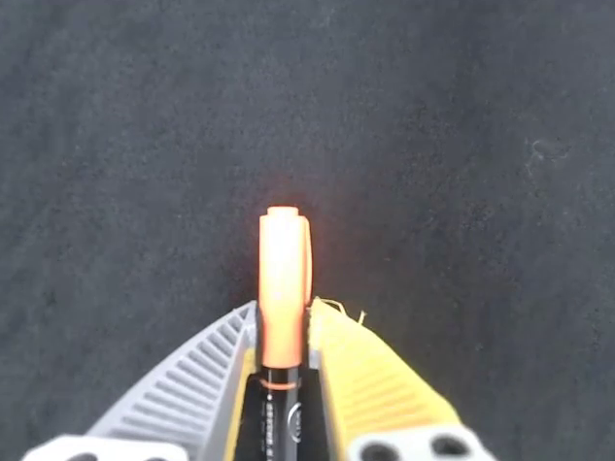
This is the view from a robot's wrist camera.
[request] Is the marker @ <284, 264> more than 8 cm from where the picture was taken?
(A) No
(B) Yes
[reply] B
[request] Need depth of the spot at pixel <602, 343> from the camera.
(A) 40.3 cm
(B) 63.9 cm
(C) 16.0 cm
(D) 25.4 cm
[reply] C
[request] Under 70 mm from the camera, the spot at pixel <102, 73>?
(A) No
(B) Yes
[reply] A
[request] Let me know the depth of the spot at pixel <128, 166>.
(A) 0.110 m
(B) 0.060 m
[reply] A
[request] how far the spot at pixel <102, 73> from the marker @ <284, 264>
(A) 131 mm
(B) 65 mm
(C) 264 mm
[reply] B
